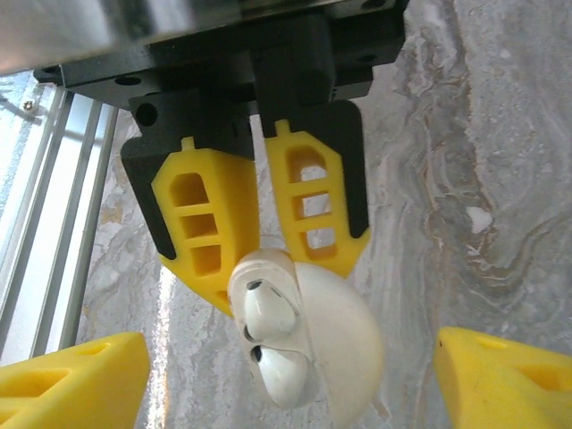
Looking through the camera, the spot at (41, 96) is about 33 cm away.
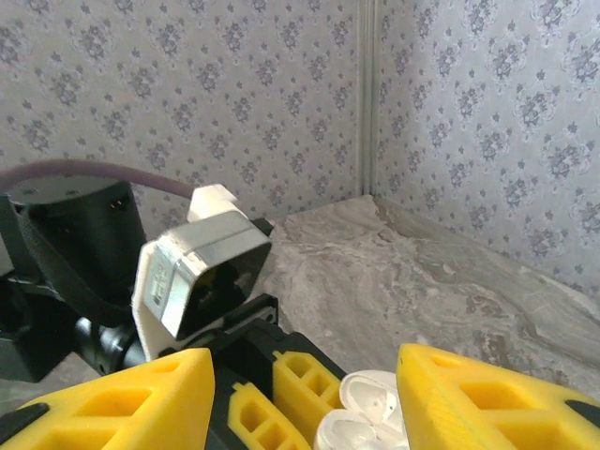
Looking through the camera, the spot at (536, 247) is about 54 cm away.
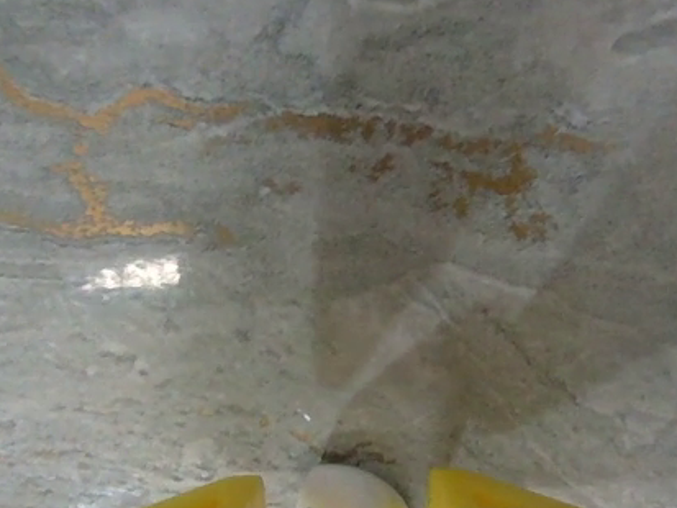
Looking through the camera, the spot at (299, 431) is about 10 cm away.
